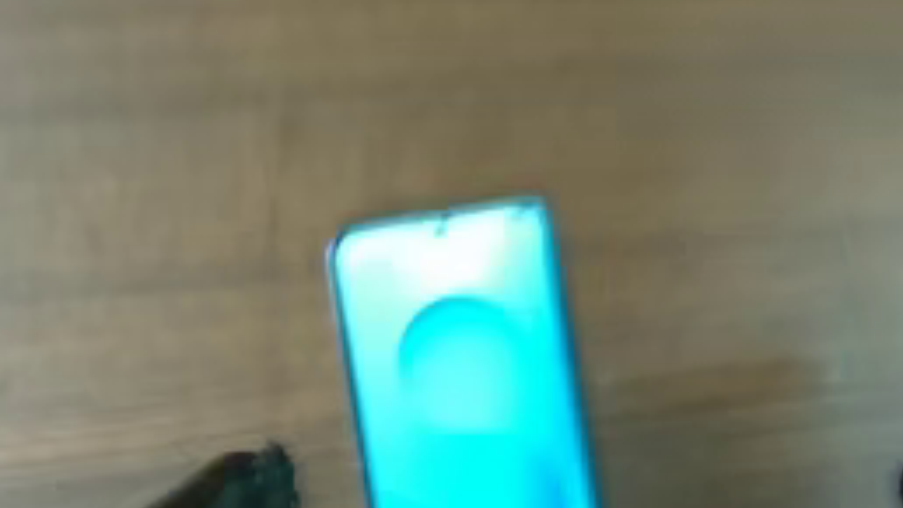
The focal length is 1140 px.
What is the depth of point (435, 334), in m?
0.35
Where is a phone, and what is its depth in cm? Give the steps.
Location: (442, 275)
Edges: (364, 470), (586, 435)
Apparent span = sqrt((586 - 364)**2 + (470 - 435)**2) = 225 px
True span ~ 6.9 cm
Depth = focal length * true span / apparent span = 1140 * 6.9 / 225 = 35.0 cm
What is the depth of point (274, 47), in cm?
35.5
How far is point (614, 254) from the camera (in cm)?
38.2
